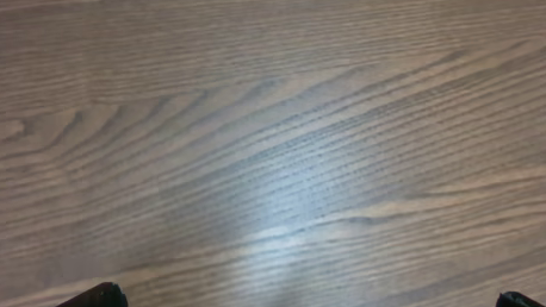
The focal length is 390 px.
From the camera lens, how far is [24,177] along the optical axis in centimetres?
28.9

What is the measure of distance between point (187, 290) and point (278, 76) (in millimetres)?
181

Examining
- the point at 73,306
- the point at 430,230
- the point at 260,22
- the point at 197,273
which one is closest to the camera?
the point at 73,306

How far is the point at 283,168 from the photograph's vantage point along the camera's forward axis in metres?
0.31

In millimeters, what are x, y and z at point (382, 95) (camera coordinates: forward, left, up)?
(331, -95, 50)

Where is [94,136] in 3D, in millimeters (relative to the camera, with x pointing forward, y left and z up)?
(301, 131, 12)

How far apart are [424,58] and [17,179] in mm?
339

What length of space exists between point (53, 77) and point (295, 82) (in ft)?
0.60

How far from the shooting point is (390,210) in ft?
1.01

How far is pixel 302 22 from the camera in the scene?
341 millimetres

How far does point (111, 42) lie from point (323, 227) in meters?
0.22

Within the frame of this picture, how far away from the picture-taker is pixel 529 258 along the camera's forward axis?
12.12 inches

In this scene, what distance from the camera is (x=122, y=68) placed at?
12.41 inches

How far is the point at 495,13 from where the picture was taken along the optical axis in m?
0.36

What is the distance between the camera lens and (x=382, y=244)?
0.30 metres

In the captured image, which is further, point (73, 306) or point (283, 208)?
point (283, 208)

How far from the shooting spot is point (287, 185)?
0.999ft

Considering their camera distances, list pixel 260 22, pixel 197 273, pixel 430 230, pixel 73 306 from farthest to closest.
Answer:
pixel 260 22 > pixel 430 230 > pixel 197 273 > pixel 73 306

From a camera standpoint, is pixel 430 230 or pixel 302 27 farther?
pixel 302 27

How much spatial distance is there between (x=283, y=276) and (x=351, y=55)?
195 millimetres

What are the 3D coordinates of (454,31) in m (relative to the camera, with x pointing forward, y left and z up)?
(0.355, -0.172, 0.116)

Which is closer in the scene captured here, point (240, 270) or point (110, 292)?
point (110, 292)
